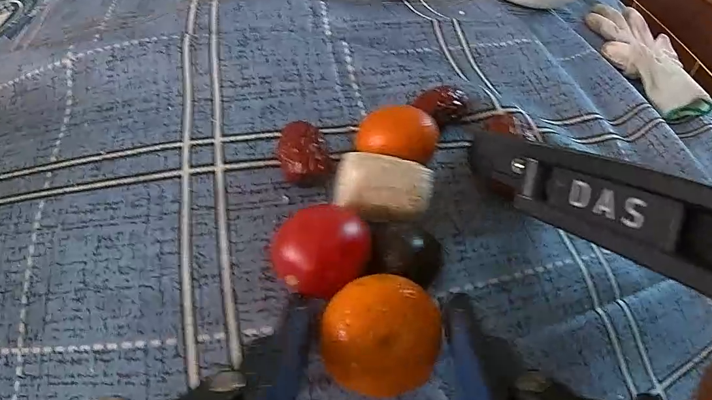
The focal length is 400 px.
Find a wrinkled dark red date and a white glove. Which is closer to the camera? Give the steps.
Wrinkled dark red date: pixel (303, 156), depth ≈ 15.4 cm
White glove: pixel (644, 59), depth ≈ 26.8 cm
Depths: 15.4 < 26.8
Answer: wrinkled dark red date
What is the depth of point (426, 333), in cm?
10.5
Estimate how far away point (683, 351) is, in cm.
13.7
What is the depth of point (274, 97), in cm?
18.7
